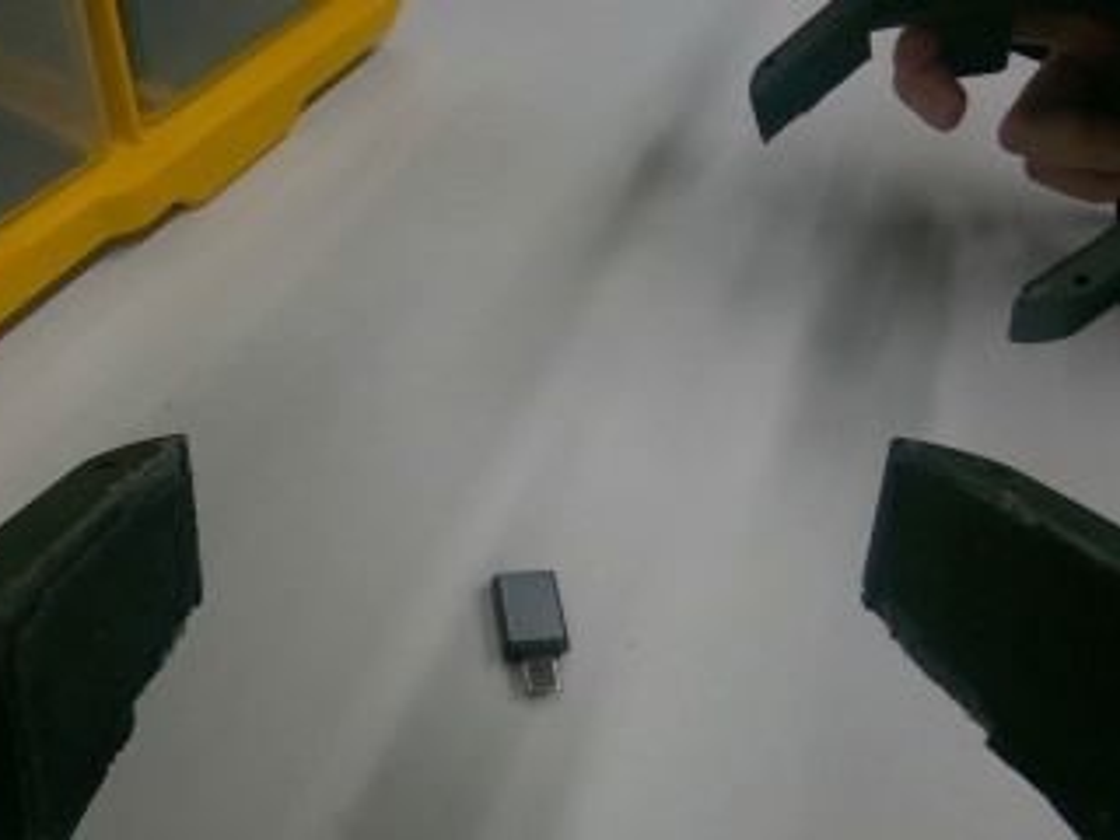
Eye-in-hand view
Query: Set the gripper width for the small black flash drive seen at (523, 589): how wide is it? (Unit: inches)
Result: roughly 0.6 in
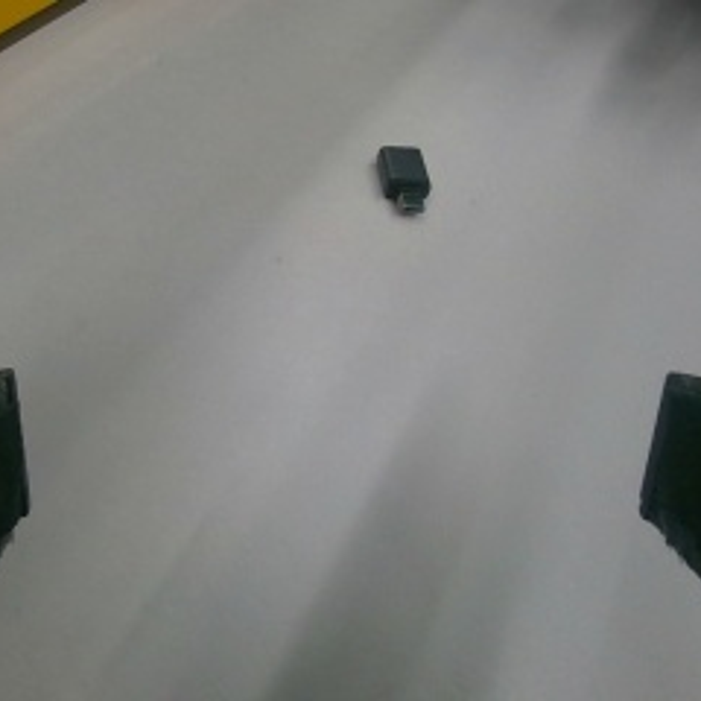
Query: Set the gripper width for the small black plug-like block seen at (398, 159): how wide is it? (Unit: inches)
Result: roughly 0.6 in
